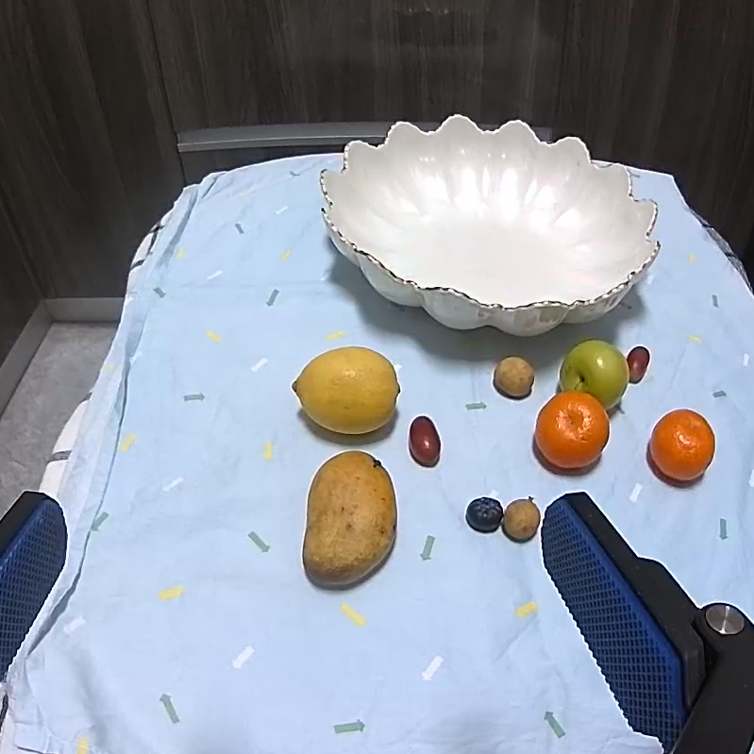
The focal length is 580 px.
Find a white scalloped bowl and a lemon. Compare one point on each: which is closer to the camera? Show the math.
White scalloped bowl: pixel (491, 243), depth ≈ 49.0 cm
Lemon: pixel (347, 390), depth ≈ 33.7 cm
Depths: 33.7 < 49.0
Answer: lemon
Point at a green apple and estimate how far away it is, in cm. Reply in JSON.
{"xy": [594, 373], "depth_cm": 33.4}
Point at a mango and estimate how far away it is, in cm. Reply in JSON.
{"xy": [349, 519], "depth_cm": 28.6}
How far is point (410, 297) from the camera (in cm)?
39.3
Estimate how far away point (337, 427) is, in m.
0.346
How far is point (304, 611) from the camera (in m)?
0.279
